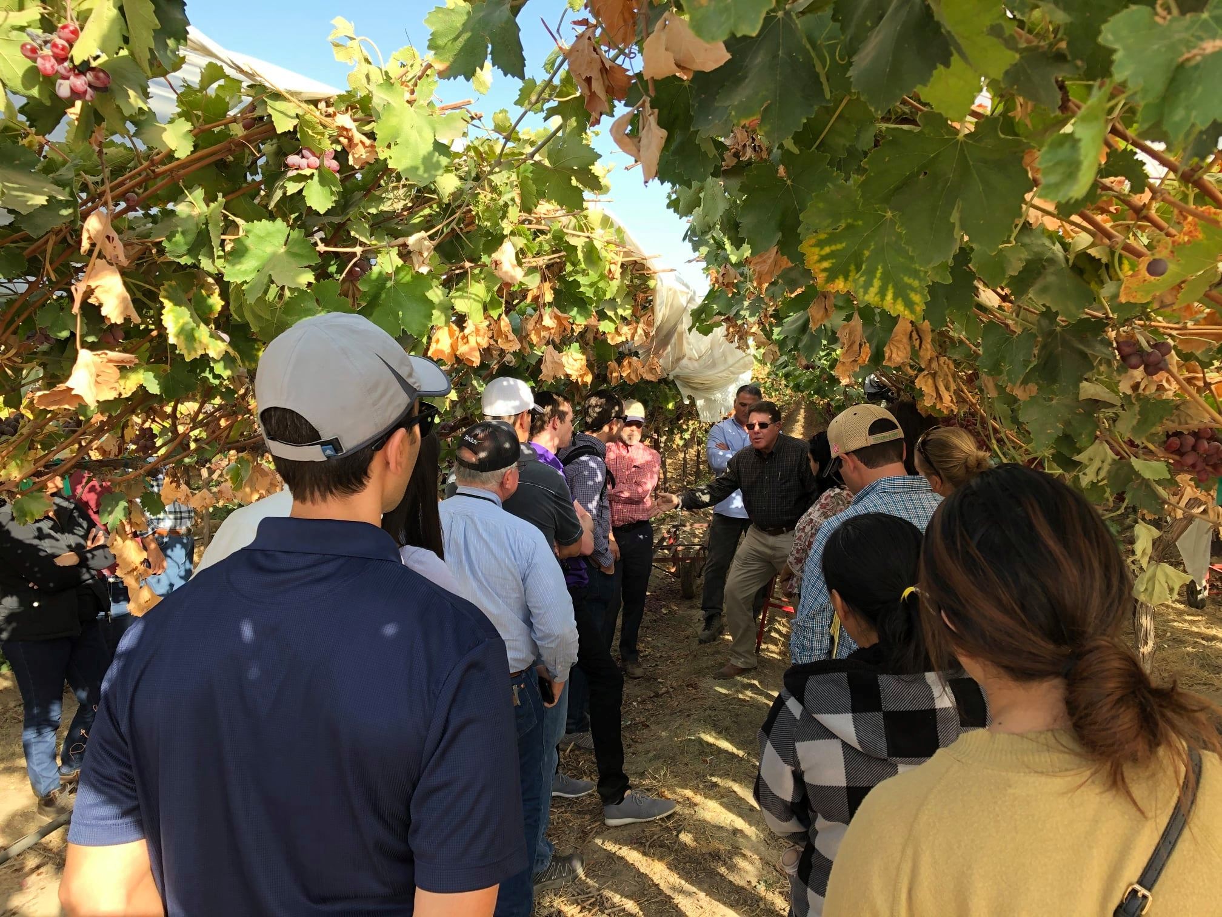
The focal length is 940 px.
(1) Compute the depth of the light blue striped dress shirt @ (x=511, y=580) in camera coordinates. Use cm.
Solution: 310.3cm.
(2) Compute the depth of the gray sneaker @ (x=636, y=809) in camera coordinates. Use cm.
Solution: 409.2cm.
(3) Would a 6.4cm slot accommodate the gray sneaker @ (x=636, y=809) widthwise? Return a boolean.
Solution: False
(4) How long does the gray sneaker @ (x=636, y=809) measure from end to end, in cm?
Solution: 31.2cm.
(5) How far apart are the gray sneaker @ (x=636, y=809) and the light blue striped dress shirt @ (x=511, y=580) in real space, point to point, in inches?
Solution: 61.3in.
